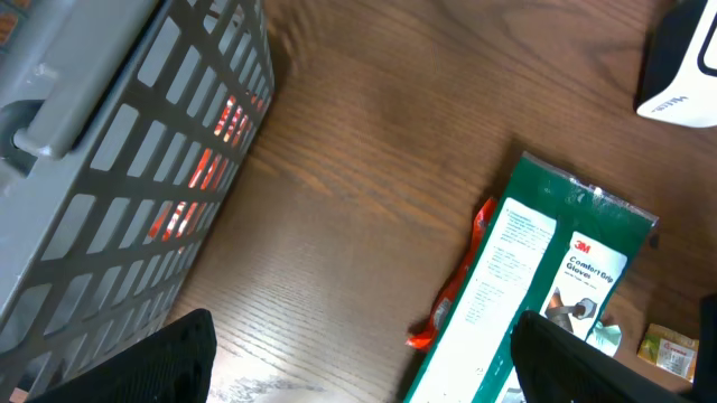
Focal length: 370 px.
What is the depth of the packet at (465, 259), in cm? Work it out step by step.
Real size ≈ 16.4 cm
Edges: (416, 348), (497, 202)
Size in pixels = √((497 - 416)² + (348 - 202)²) = 167 px
Depth = focal length × real size / size in pixels = 370 × 16.4 / 167 = 36.3 cm
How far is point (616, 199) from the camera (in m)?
0.339
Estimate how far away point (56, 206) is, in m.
0.098
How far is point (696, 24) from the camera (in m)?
0.328
